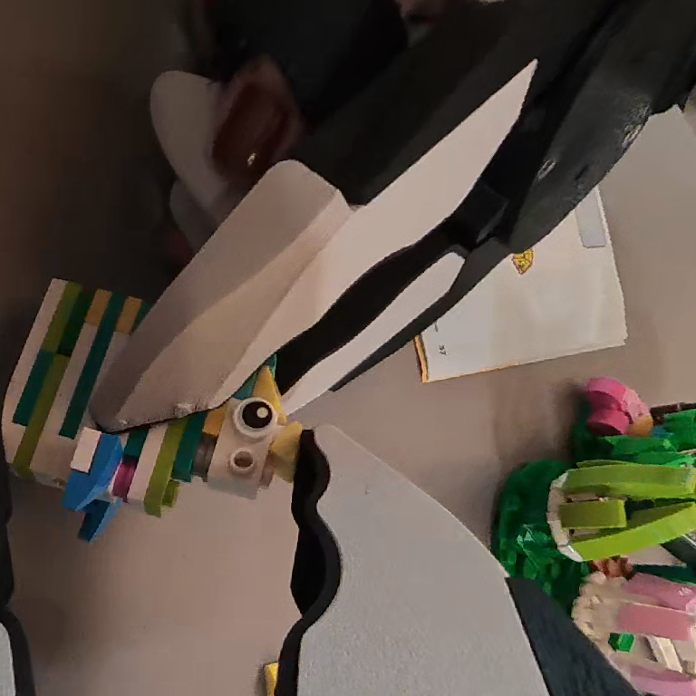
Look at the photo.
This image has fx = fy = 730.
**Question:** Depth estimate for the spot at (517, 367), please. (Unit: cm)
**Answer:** Somewhere near 27.9 centimeters.

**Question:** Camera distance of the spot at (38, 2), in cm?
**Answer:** That's 17.2 centimeters.

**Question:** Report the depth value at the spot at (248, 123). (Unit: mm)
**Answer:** I'd say 136 millimeters.

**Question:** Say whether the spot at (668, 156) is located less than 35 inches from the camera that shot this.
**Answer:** yes

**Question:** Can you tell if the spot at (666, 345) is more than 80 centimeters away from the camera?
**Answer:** no

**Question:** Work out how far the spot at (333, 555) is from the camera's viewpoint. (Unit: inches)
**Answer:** The camera is 3.7 inches from the spot at (333, 555).

